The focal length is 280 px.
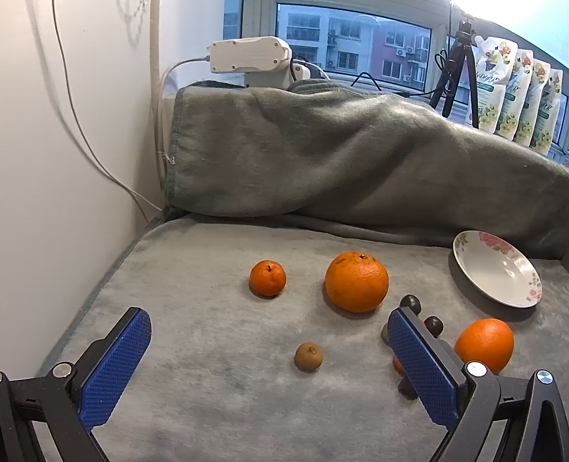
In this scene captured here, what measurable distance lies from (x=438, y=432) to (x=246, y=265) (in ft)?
0.966

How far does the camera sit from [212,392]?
0.210 metres

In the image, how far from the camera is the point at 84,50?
199mm

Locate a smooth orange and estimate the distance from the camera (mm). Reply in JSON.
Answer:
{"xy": [484, 344], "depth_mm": 210}

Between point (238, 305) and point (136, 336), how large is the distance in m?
0.215

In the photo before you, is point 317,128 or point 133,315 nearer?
point 133,315

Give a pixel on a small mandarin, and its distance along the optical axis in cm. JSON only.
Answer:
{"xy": [268, 278], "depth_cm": 31.0}

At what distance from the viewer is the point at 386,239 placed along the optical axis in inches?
16.93

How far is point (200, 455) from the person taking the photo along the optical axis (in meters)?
0.159

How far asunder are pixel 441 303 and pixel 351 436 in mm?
216

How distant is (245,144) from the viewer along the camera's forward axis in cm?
37.9

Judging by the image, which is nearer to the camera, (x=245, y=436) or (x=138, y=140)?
(x=245, y=436)

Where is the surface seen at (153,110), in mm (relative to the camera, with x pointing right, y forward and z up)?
(-199, 374, 187)

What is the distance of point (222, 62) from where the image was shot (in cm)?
36.0

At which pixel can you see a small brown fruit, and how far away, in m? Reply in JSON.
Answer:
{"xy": [308, 355], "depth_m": 0.238}

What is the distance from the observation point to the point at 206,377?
0.221 m

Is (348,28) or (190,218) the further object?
(348,28)

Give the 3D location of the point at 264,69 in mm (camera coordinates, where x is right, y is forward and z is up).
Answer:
(-26, 339, 219)

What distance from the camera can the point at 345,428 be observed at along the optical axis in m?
0.191

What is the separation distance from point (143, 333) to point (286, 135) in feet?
1.067
